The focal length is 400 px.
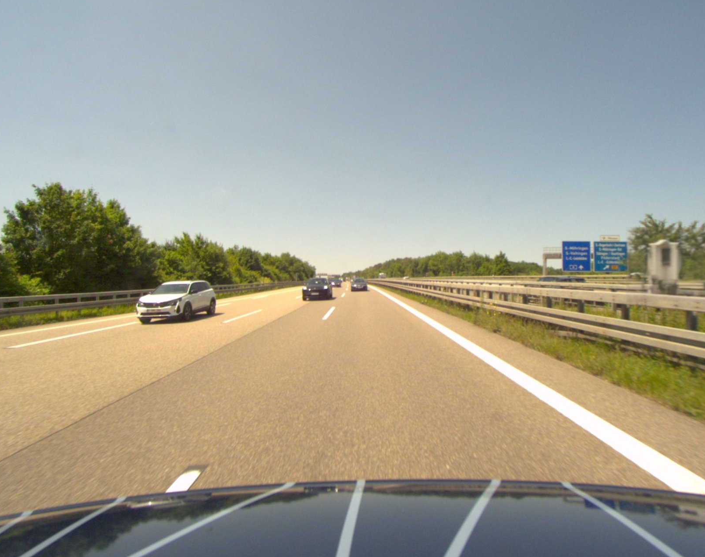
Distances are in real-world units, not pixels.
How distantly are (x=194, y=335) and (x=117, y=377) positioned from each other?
5148 millimetres

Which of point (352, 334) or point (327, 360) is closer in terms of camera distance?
point (327, 360)

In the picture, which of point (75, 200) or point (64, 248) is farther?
point (75, 200)

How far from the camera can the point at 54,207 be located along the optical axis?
75.4 ft

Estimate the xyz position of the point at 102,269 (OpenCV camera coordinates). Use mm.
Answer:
(-16492, -563, 26790)

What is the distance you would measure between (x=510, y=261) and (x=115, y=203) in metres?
61.5

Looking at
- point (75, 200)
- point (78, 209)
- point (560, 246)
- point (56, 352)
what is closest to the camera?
point (56, 352)

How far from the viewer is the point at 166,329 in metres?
14.3

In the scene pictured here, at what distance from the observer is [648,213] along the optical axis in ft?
114

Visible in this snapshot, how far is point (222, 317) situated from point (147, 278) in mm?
17422

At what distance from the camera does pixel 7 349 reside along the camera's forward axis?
11136 millimetres

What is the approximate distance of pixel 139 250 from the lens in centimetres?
2997

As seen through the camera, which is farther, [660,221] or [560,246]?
[560,246]

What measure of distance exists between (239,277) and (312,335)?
4884 centimetres

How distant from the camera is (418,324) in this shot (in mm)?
13175

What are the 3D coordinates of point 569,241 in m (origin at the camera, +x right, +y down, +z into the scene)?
(33.48, -5.69, 60.62)

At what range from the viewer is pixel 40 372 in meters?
8.03

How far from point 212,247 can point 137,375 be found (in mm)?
42644

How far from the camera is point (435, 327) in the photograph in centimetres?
1229

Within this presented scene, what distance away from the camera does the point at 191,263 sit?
42.0 meters

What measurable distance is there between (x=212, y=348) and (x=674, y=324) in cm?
960

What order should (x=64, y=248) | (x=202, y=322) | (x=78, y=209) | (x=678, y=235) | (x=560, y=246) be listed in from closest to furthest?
1. (x=202, y=322)
2. (x=64, y=248)
3. (x=78, y=209)
4. (x=678, y=235)
5. (x=560, y=246)

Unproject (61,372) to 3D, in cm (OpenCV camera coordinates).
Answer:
(-567, 185, 793)
